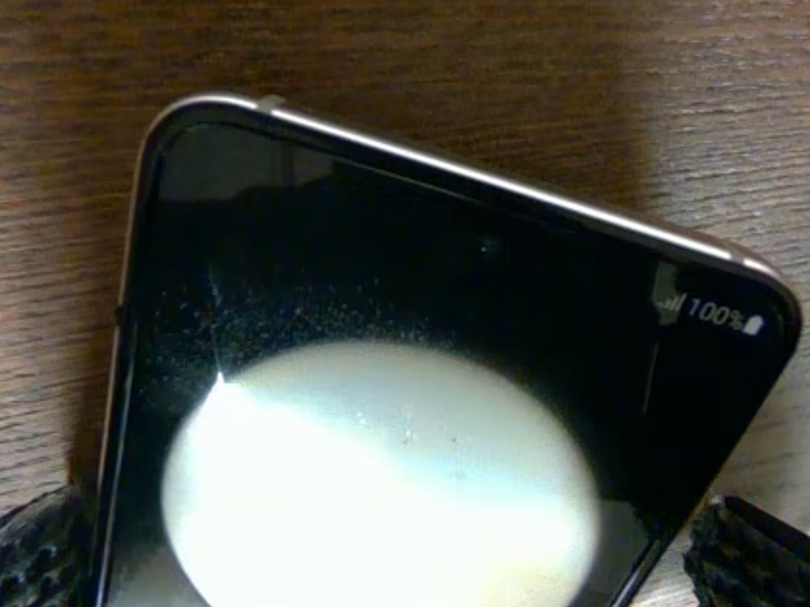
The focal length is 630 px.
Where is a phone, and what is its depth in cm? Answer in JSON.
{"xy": [448, 363], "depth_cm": 7.7}
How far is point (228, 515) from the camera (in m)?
0.09
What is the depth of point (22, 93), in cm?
7.2
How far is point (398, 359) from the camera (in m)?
0.08
